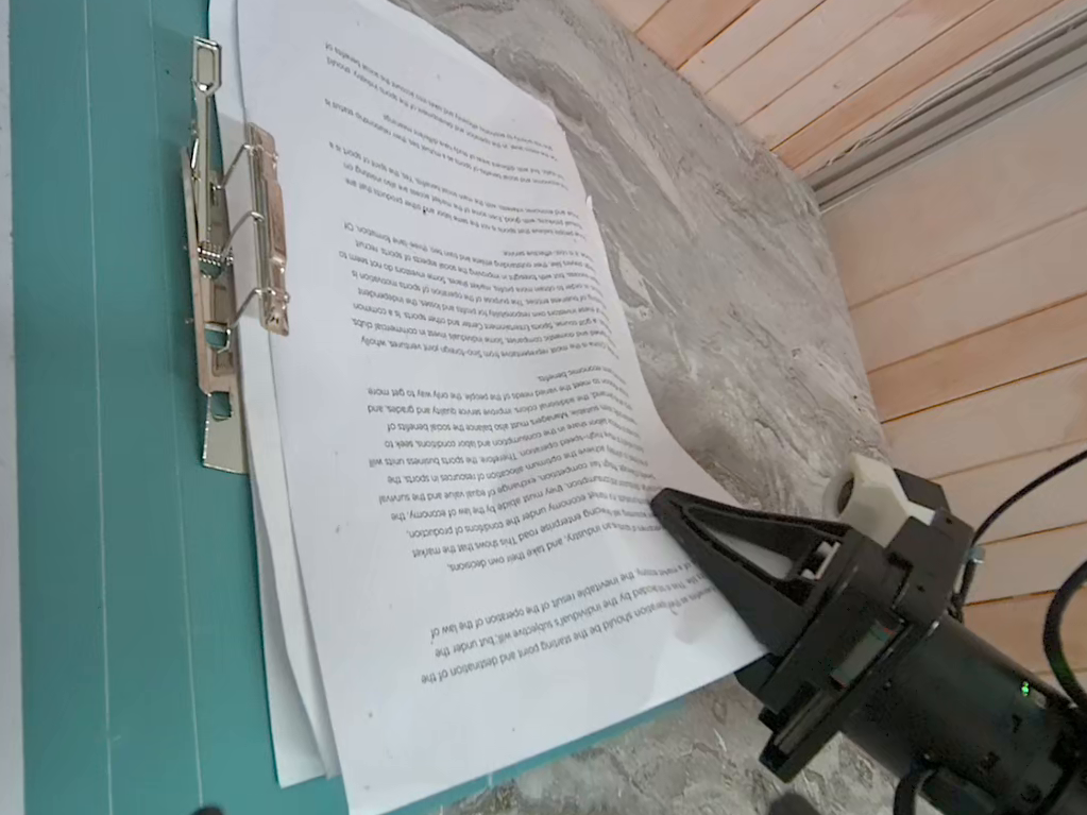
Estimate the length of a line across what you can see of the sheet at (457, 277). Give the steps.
Real size ≈ 31.5 cm
Endpoints: (400, 11), (557, 745)
Apparent size = √((557 − 400)² + (745 − 11)²) = 751 px
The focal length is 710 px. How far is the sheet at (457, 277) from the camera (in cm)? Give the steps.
Distance from the camera = focal length × real size / apparent size = 710 × 31.5 / 751 = 29.8 cm
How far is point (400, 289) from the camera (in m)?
0.29
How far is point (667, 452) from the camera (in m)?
0.39
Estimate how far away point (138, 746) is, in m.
0.18
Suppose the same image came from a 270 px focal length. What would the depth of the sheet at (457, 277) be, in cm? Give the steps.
Distance from the camera = focal length × real size / apparent size = 270 × 31.5 / 751 = 11.3 cm
